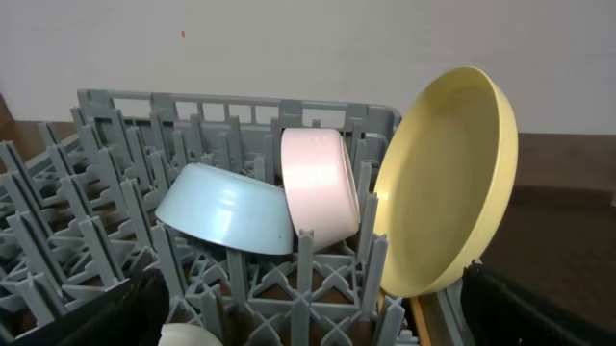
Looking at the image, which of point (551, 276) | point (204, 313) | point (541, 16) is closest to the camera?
point (204, 313)

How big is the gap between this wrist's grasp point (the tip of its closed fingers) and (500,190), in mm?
133

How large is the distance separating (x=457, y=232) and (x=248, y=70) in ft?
1.524

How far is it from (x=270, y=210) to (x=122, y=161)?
35.3 centimetres

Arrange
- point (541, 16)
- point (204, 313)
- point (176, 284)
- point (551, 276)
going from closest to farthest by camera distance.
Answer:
point (204, 313) → point (176, 284) → point (551, 276) → point (541, 16)

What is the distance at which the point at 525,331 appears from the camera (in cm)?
6.2

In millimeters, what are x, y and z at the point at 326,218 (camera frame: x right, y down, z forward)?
(13, 36, 247)

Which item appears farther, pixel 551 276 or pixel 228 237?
pixel 551 276

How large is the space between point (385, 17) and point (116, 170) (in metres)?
0.461

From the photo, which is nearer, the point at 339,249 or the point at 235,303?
the point at 235,303

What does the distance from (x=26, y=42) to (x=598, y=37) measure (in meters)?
0.987

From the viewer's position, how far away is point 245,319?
256 millimetres

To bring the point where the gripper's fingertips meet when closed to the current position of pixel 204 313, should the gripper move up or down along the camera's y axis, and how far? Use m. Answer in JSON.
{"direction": "down", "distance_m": 0.048}

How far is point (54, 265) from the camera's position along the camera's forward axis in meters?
0.262

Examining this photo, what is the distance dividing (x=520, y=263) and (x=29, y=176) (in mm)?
556

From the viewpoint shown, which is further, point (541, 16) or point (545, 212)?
point (541, 16)

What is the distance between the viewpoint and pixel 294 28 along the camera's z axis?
527 millimetres

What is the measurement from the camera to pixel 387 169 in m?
0.337

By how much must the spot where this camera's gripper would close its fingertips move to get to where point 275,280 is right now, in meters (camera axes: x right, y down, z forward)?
(-0.031, 0.064, 0.189)

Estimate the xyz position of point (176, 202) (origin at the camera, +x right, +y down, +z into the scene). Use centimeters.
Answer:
(-10.0, 2.2, 23.3)

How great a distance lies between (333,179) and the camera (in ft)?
0.822

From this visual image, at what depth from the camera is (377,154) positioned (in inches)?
18.17

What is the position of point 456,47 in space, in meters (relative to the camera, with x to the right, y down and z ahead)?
(0.256, -0.222, 0.546)

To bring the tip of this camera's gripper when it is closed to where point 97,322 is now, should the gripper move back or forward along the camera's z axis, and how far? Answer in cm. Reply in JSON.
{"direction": "back", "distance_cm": 2.7}

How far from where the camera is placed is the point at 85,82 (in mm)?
565

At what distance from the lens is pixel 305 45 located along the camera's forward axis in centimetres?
54.1

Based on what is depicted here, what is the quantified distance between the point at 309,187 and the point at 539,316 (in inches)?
7.48
